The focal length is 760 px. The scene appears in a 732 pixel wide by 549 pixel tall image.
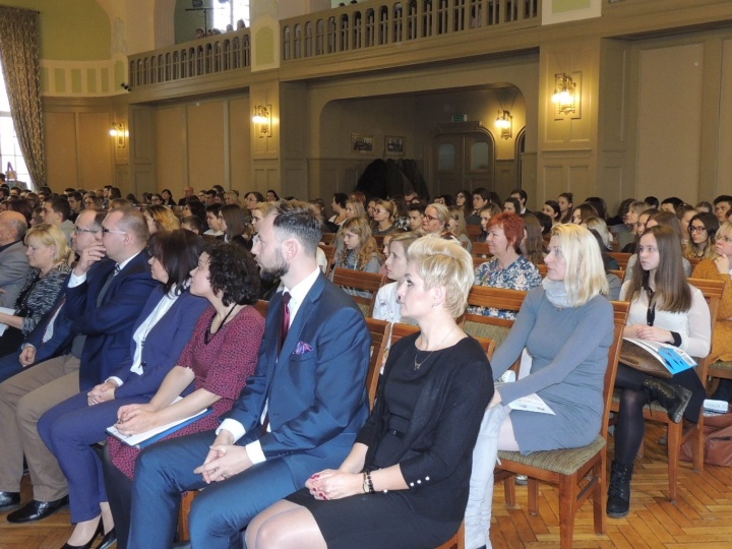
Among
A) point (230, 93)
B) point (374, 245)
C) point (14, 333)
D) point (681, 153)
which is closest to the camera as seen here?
point (14, 333)

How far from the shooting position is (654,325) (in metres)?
3.65

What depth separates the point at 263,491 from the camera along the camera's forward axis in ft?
7.47

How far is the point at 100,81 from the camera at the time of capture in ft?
56.0

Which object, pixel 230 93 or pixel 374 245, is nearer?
pixel 374 245

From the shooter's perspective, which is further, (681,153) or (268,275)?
(681,153)

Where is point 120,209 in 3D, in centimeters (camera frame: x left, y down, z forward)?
(115, -30, 352)

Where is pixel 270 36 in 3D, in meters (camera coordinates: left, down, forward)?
(1.60, -4.02, 12.72)

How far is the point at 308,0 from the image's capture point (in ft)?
40.3

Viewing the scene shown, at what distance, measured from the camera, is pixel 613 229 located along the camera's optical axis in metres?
7.46

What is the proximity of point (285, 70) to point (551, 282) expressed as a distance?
10367 millimetres

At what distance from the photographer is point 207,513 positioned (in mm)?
2215

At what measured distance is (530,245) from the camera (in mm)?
4624

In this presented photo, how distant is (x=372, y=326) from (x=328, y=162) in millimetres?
10922

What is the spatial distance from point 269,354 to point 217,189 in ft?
34.0

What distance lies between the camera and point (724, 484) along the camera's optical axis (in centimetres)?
362

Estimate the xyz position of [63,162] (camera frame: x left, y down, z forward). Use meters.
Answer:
(6.95, -2.58, 17.24)

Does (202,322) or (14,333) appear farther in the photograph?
(14,333)

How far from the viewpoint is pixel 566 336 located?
293 centimetres

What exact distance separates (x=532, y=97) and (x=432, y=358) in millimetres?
8291

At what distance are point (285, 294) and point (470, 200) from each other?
27.7 feet

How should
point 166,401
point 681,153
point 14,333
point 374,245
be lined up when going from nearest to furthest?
point 166,401, point 14,333, point 374,245, point 681,153

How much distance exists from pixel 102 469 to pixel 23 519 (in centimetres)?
54
